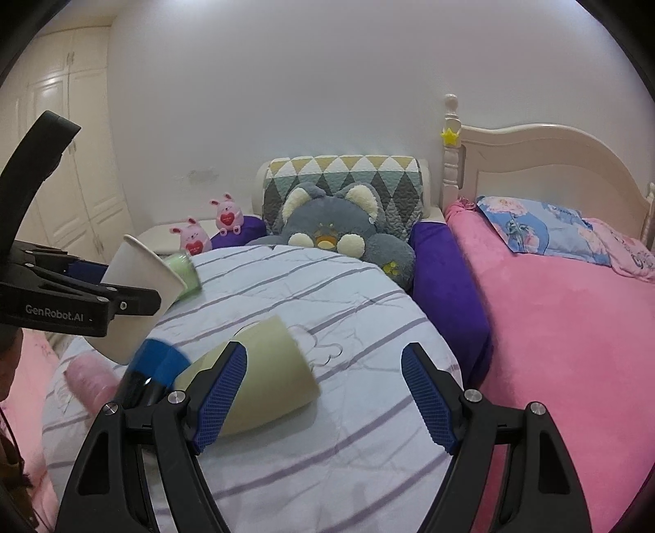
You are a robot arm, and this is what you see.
Question: What's the distance between the spot at (442,347) and the spot at (230,240)? Give it in metres. A rough figure will do. Answer in a sentence.
Answer: Going straight from the spot at (442,347) to the spot at (230,240) covers 0.79 m.

Question: camera to the spot at (442,347) distance pls
Give it in metres. A rough figure will do. Answer in a sentence.
Answer: The spot at (442,347) has a depth from the camera of 0.24 m.

Question: I need the actual distance from the spot at (221,107) to the spot at (178,182), not the on-screen one. Give it in metres. A rough figure will do. Answer in a sentence.
Answer: Measured in 3D, the distance from the spot at (221,107) to the spot at (178,182) is 0.57 m.

Question: Estimate the true distance between the spot at (308,205) and the spot at (356,400). Give it in metres. A rough figure will do. Answer in a sentence.
Answer: The distance from the spot at (308,205) to the spot at (356,400) is 0.78 m.

Question: Camera-to-spot at (230,240) range? Give it in metres. A rough figure will do. Answer in a sentence.
Answer: The camera sees the spot at (230,240) at a depth of 0.85 m.

Question: What distance separates the spot at (221,107) from the camera? Give it in metres. A rough figure will do. Tell me briefly.
Answer: The depth of the spot at (221,107) is 0.99 m.

Question: Is the spot at (488,218) at a shallower depth than the spot at (356,400)?
Answer: no

Question: Estimate depth: the spot at (178,182). Give it in metres. A rough figure will do. Answer in a sentence.
Answer: The range from the camera to the spot at (178,182) is 1.31 m.

